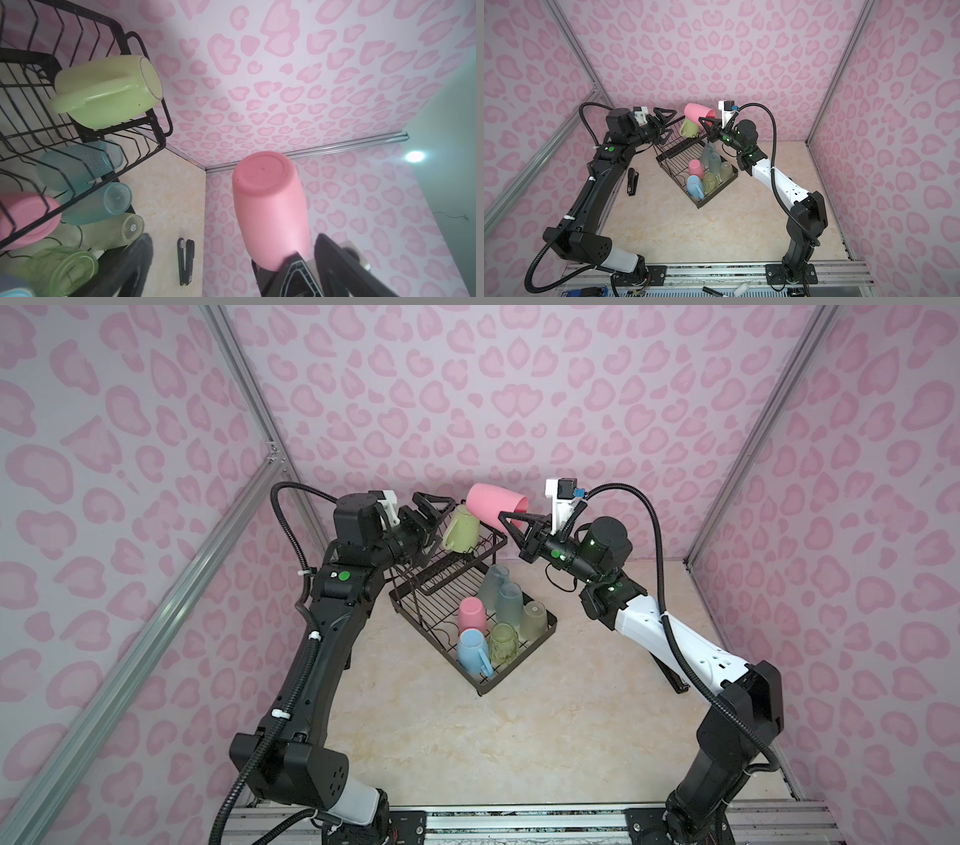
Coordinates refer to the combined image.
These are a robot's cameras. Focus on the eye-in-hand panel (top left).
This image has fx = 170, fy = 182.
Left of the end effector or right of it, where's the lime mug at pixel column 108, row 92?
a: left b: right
a
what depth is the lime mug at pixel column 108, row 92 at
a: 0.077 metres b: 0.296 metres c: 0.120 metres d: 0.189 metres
d
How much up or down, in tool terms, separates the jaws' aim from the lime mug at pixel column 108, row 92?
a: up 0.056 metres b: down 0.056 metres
a
